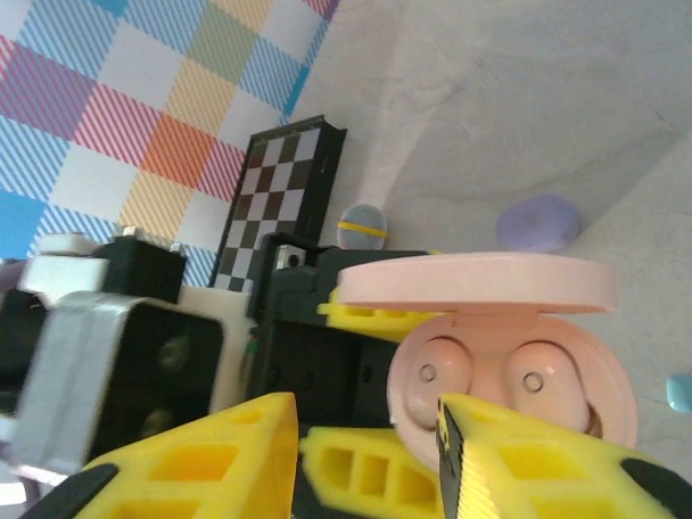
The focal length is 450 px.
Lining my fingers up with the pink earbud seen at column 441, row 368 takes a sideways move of 0.7 inches to the right.
